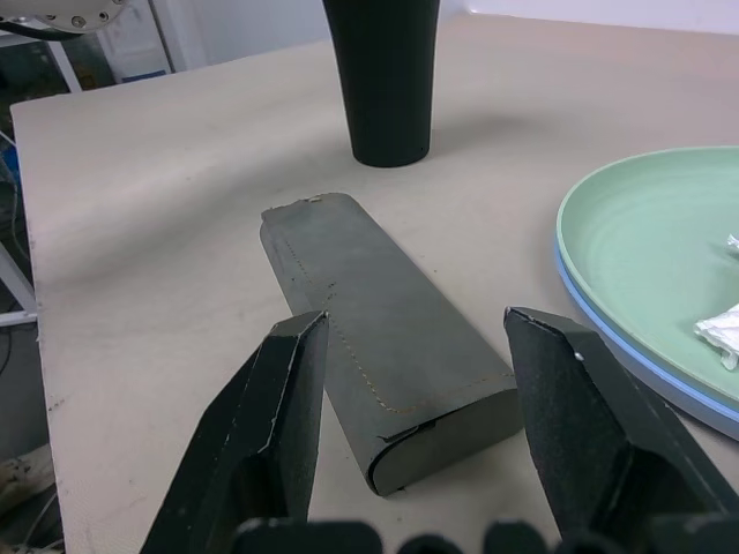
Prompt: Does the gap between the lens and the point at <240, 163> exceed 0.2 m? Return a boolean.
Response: True

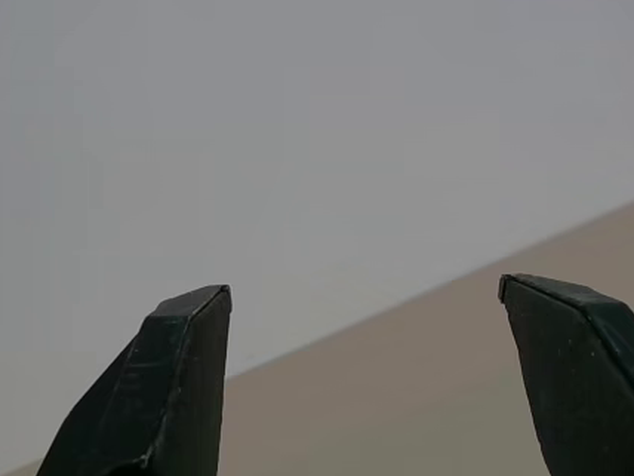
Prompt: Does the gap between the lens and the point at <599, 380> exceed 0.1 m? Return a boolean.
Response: False

